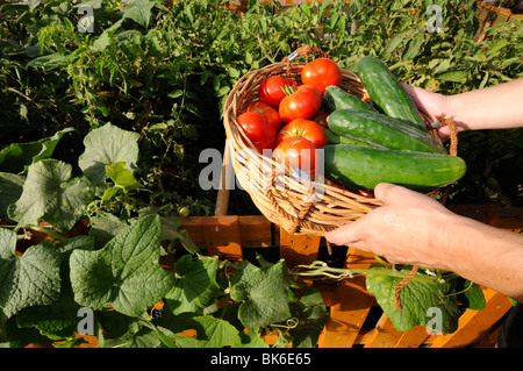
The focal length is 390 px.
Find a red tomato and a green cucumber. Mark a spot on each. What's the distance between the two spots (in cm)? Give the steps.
Red tomato: at (303, 132), depth ~ 60.9 cm
Green cucumber: at (389, 166), depth ~ 53.7 cm
Gap across the image ~ 12.6 cm
Depth gap = 60.9 - 53.7 = 7.2 cm
Total distance = sqrt(gap across the image**2 + depth gap**2) = sqrt(12.6**2 + 7.2**2) = 14.5 cm
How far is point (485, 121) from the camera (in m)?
0.636
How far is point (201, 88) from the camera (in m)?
0.786
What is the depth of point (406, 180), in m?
0.537
